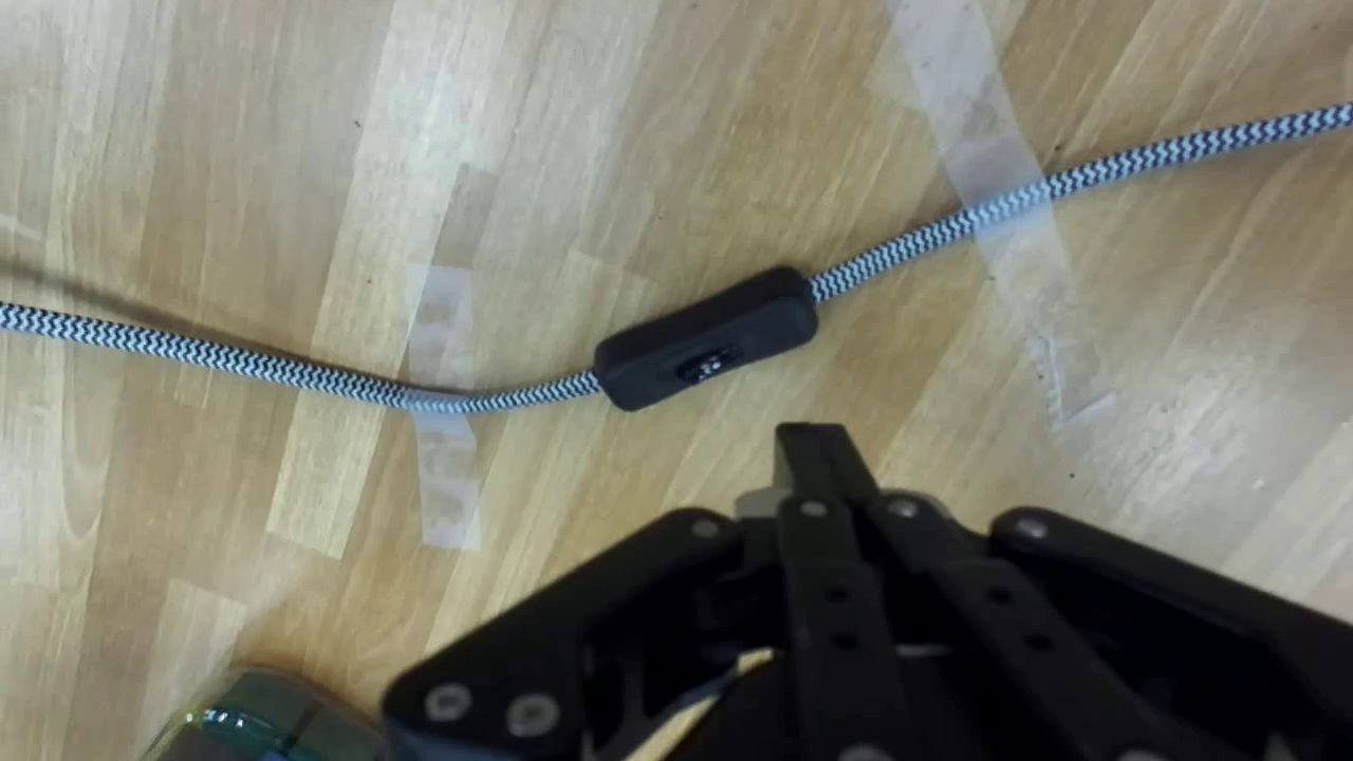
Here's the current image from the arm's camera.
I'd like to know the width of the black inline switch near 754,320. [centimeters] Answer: The black inline switch near 754,320: about 1.9 cm.
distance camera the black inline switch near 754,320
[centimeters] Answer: 18.6 cm.
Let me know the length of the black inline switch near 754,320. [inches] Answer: Looks like 2.2 in.
